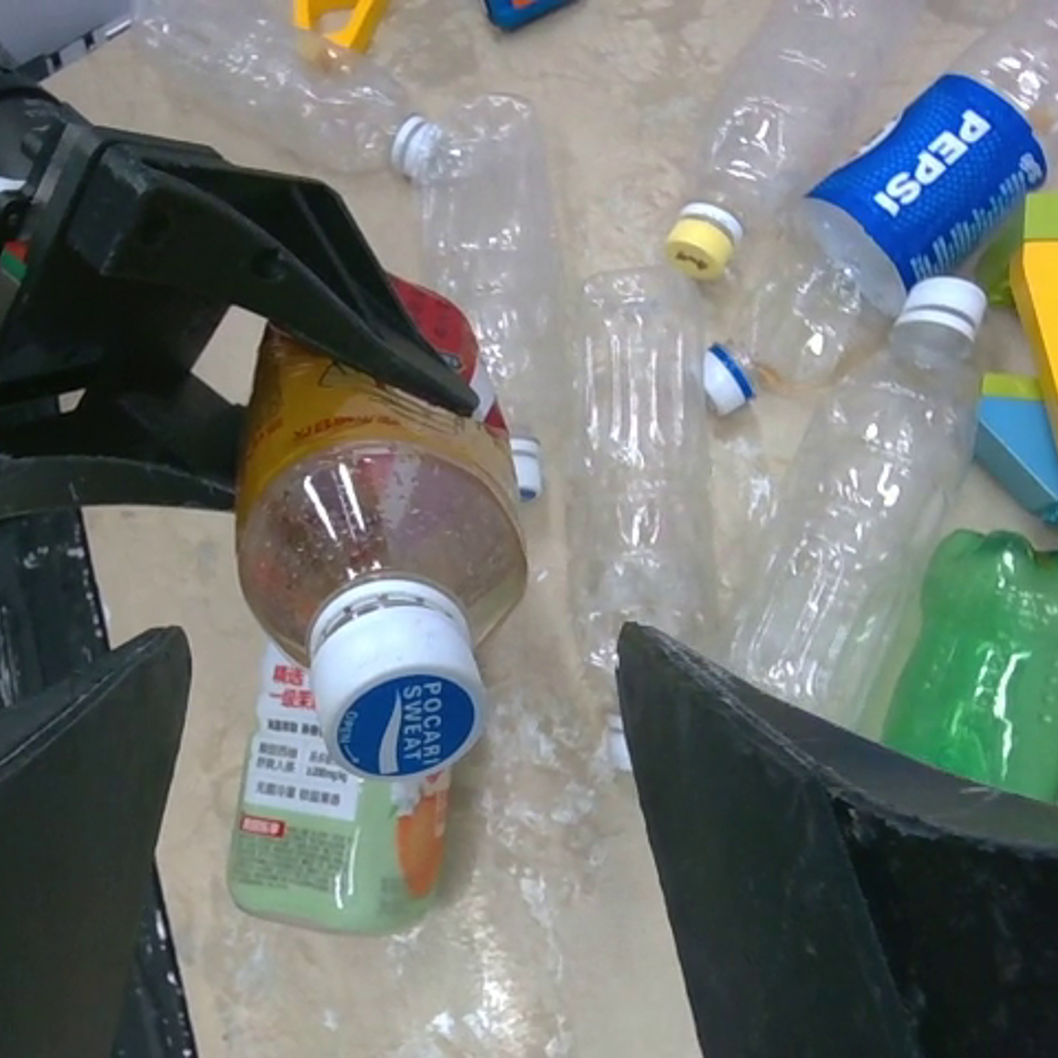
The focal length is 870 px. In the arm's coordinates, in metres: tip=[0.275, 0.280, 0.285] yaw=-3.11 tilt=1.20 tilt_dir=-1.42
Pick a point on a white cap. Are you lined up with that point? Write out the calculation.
White cap: at (397, 684)
Where the gripper would land if it went straight down: (399, 646)
Gap right in the picture ≈ 0.000 m
Gap up in the picture ≈ -0.007 m
Picture right, in the arm's axes = (cos(yaw), sin(yaw)) = (cos(-3.11), sin(-3.11)) = (-1.000, -0.032)
Picture up, in the arm's axes = (-sin(yaw), cos(yaw)) = (0.032, -1.000)
Move = gap right · picture right + gap up · picture up = 0.000 · (-1.000, -0.032) + (-0.007) · (0.032, -1.000) = (0.000, 0.007) m
Goal = tip + move = (0.275, 0.280) + (0.000, 0.007) = (0.275, 0.287) m
Distance to move = √(0.000² + 0.007²) = 0.007 m
Lined up (within 0.02 m)? 0.007 < 0.02, so yes
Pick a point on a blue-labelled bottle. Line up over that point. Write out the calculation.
Blue-labelled bottle: at (946, 170)
Where the gripper would land if it went straight down: (399, 646)
Gap right in the picture ≈ 0.173 m
Gap up in the picture ≈ 0.229 m
Picture right, in the arm's axes = (cos(yaw), sin(yaw)) = (cos(-3.11), sin(-3.11)) = (-1.000, -0.032)
Picture up, in the arm's axes = (-sin(yaw), cos(yaw)) = (0.032, -1.000)
Move = gap right · picture right + gap up · picture up = 0.173 · (-1.000, -0.032) + 0.229 · (0.032, -1.000) = (-0.166, -0.235) m
Goal = tip + move = (0.275, 0.280) + (-0.166, -0.235) = (0.109, 0.045) m
Distance to move = √((-0.166)² + (-0.235)²) = 0.288 m
Lined up before moving (within 0.02 m)? 0.288 ≥ 0.02, so no
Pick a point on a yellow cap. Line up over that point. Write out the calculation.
Yellow cap: at (702, 247)
Where the gripper would land if it went straight down: (399, 646)
Gap right in the picture ≈ 0.075 m
Gap up in the picture ≈ 0.218 m
Picture right, in the arm's axes = (cos(yaw), sin(yaw)) = (cos(-3.11), sin(-3.11)) = (-1.000, -0.032)
Picture up, in the arm's axes = (-sin(yaw), cos(yaw)) = (0.032, -1.000)
Move = gap right · picture right + gap up · picture up = 0.075 · (-1.000, -0.032) + 0.218 · (0.032, -1.000) = (-0.068, -0.220) m
Goal = tip + move = (0.275, 0.280) + (-0.068, -0.220) = (0.207, 0.060) m
Distance to move = √((-0.068)² + (-0.220)²) = 0.230 m
Lined up before moving (within 0.02 m)? 0.230 ≥ 0.02, so no
